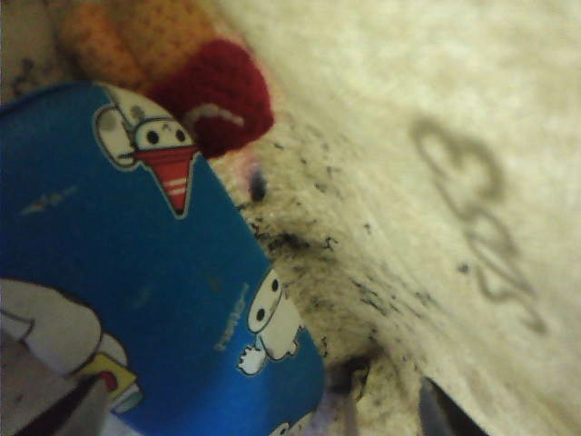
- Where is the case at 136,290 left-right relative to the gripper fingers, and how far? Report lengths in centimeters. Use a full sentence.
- The sideways correction needed to align the end effector with the case at 136,290 is 2.8 centimeters to the left.
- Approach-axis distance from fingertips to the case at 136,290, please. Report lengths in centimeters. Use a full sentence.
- The gripper's remaining advance to be level with the case at 136,290 is 1.1 centimeters.
